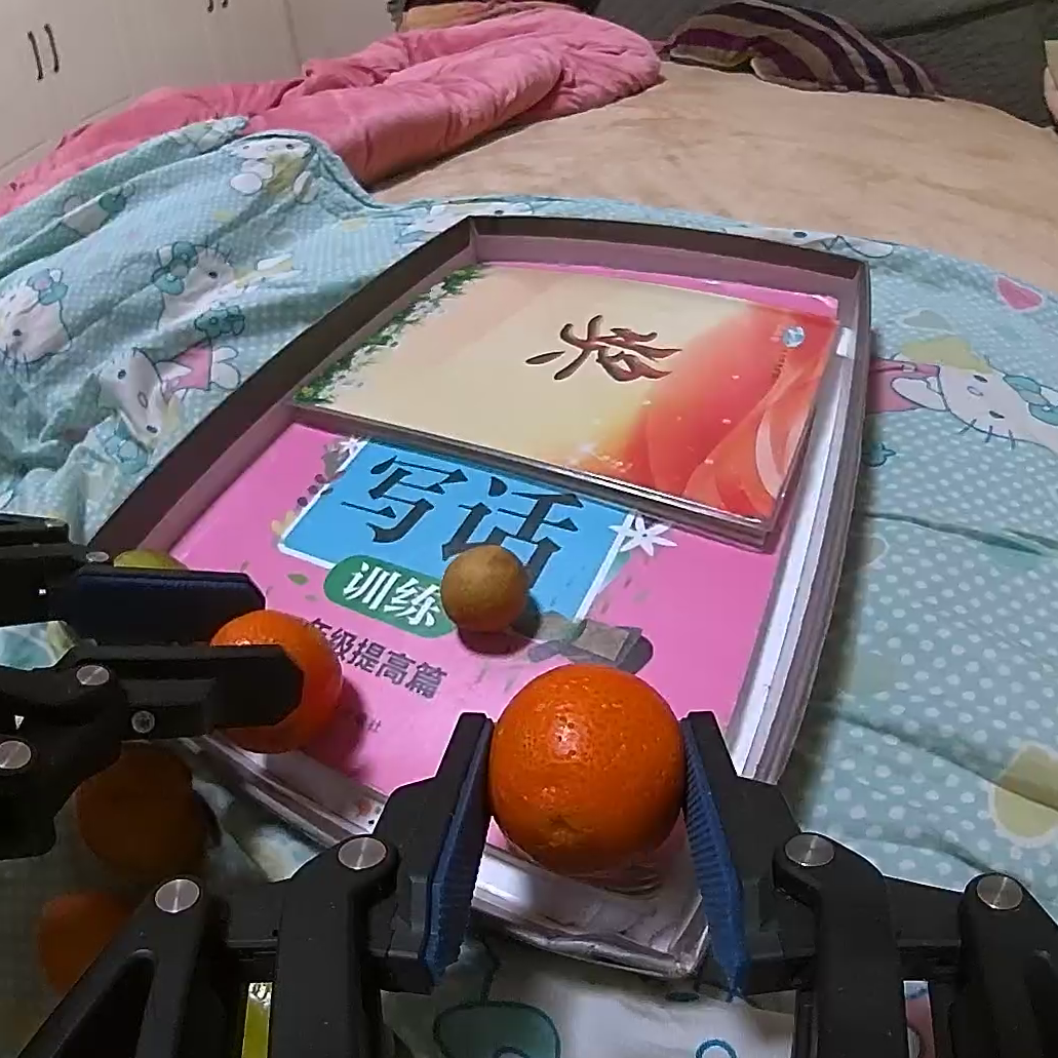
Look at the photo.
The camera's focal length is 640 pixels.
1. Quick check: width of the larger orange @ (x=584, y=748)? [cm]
3.3
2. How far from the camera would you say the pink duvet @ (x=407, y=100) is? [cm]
51.8
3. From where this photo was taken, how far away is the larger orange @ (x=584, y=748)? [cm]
10.1
